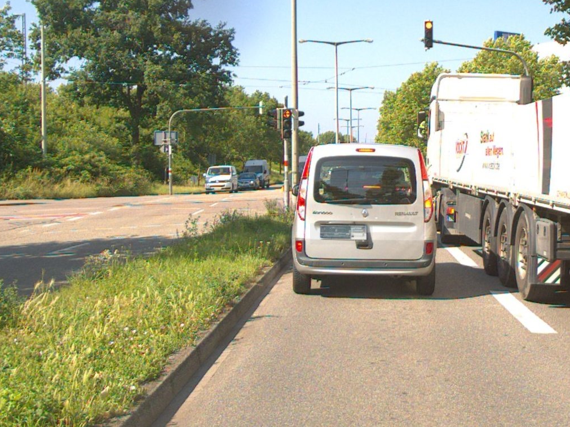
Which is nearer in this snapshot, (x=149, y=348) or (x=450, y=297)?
(x=149, y=348)

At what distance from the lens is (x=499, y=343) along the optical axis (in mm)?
8023

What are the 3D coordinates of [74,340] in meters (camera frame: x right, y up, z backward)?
(-1.50, -0.86, -6.70)

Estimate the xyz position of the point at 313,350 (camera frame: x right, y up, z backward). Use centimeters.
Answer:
(24, -109, -766)

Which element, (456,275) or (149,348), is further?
(456,275)

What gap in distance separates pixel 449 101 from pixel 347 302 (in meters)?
12.4

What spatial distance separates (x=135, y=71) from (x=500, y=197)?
64909 millimetres

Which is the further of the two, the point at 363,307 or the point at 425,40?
the point at 425,40

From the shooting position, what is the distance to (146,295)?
8.30 meters

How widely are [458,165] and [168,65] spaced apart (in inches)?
2386

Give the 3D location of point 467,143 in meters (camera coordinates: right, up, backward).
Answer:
(3.17, 1.16, -15.63)

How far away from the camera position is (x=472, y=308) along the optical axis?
32.7ft

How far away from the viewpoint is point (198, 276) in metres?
9.77

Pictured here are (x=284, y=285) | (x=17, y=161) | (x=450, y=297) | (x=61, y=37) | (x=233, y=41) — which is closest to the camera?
(x=450, y=297)

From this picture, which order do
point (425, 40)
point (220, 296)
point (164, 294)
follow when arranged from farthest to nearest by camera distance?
1. point (425, 40)
2. point (220, 296)
3. point (164, 294)

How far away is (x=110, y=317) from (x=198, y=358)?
1229 mm

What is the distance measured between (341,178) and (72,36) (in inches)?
2546

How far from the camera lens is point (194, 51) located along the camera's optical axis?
261 feet

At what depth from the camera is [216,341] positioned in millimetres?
7777

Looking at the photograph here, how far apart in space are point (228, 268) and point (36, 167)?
149 ft

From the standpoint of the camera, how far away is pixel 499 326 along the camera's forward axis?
29.5 feet

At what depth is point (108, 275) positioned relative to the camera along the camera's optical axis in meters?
10.8

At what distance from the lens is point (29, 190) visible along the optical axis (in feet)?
168
